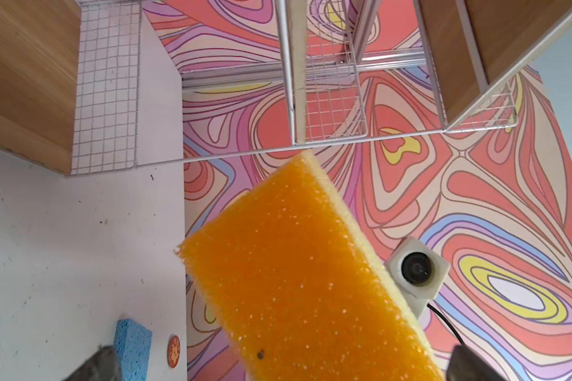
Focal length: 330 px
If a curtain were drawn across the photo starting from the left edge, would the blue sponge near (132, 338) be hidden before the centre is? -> yes
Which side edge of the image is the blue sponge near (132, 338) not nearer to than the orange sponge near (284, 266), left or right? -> right
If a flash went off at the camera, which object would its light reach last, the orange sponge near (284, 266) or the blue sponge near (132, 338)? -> the blue sponge
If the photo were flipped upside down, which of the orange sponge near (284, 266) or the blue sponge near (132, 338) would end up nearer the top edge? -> the blue sponge
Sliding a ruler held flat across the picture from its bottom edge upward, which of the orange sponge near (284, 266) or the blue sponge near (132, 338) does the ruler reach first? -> the blue sponge
